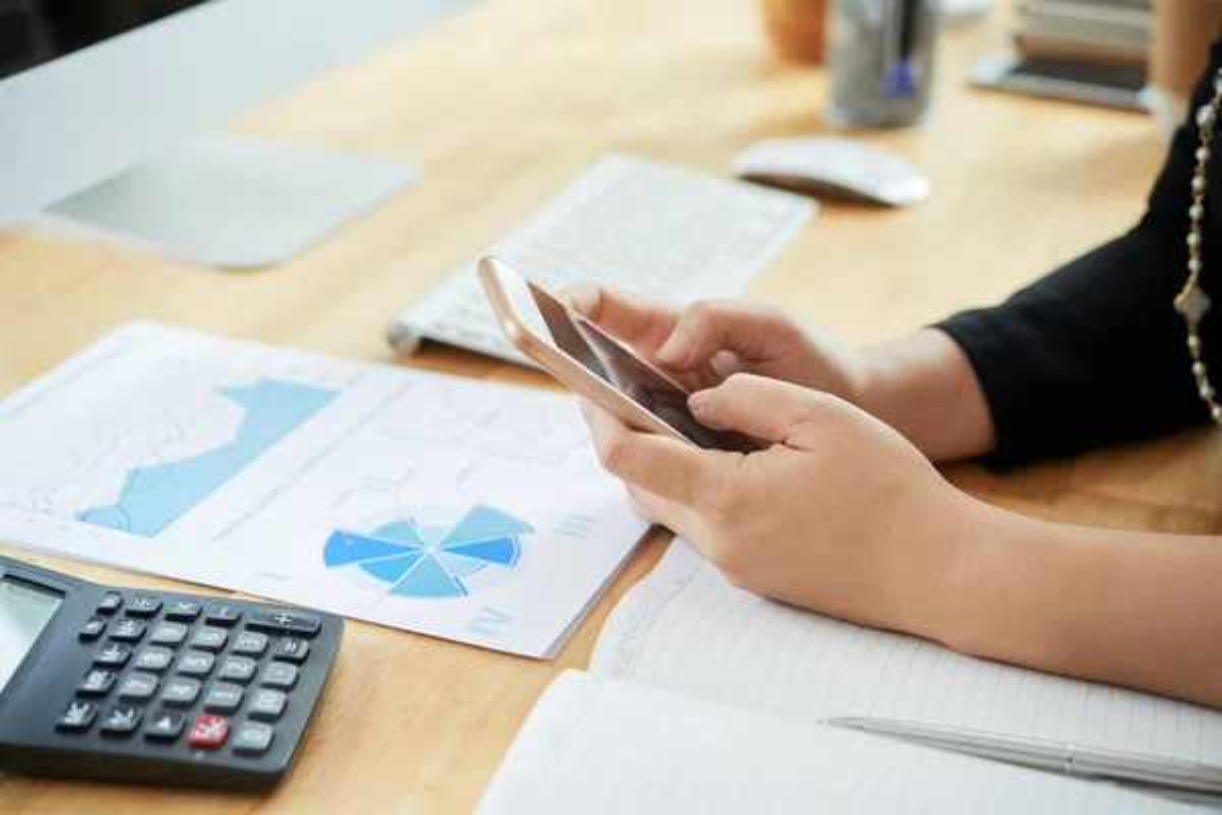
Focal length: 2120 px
- the computer mouse at (834, 170) major axis length (metres): 0.107
- less depth (the smartphone at (595, 361) vs the computer mouse at (834, 170)): smartphone
